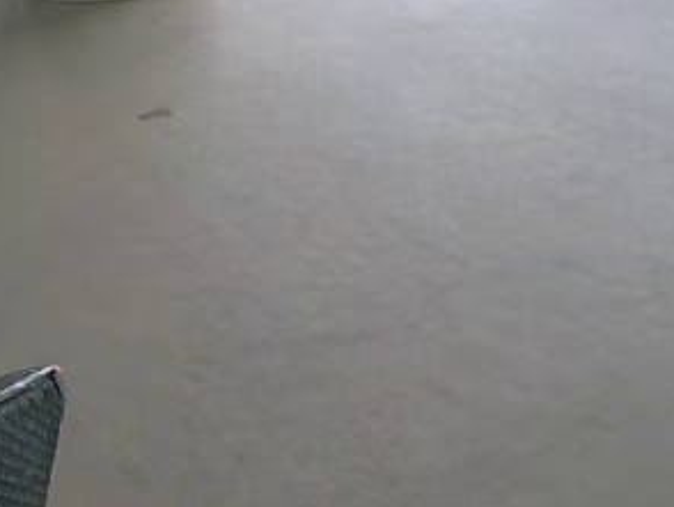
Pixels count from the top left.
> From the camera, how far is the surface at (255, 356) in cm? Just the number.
16.6
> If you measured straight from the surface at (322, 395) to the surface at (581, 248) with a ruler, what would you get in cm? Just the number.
6.4
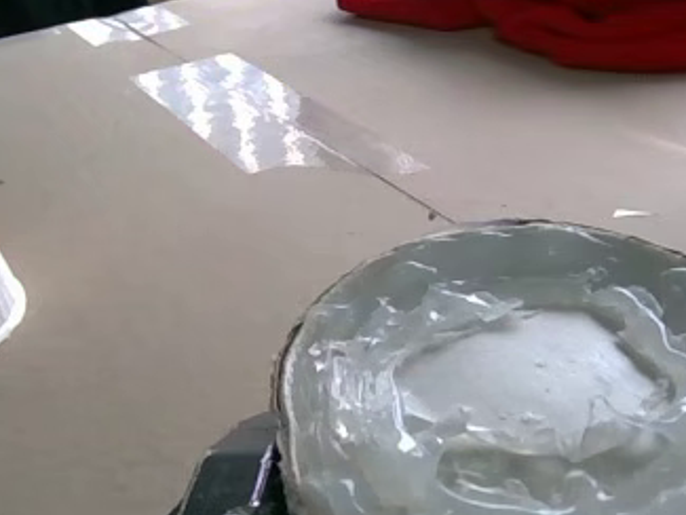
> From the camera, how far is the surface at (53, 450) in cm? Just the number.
21.1
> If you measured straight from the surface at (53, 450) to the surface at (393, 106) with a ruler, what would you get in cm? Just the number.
23.5
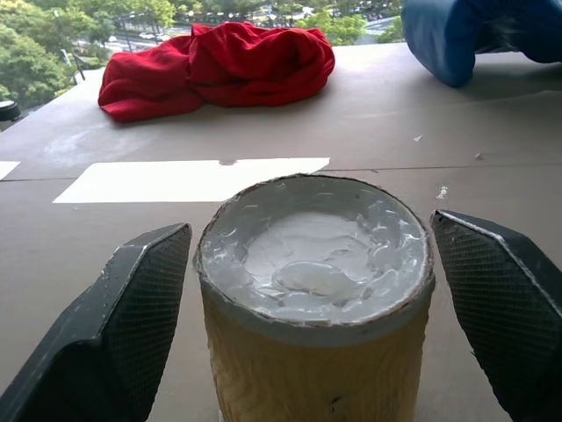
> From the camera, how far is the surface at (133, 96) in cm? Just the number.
37.7
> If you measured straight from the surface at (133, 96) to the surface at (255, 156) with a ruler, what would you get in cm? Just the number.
18.8
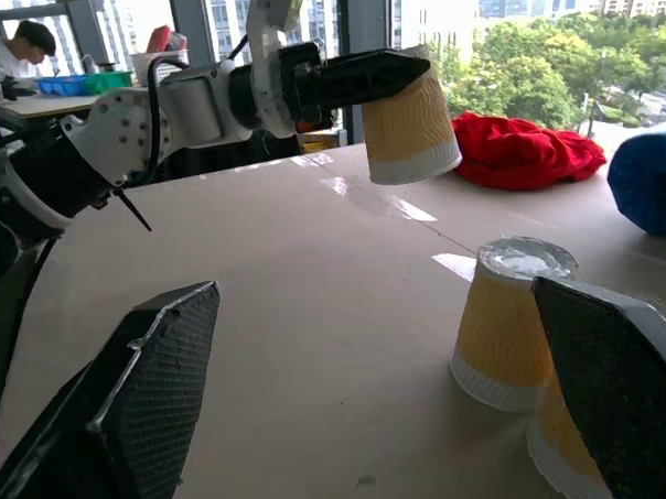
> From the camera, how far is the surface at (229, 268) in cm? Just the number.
42.2
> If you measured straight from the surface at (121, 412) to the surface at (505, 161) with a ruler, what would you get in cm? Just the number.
57.5
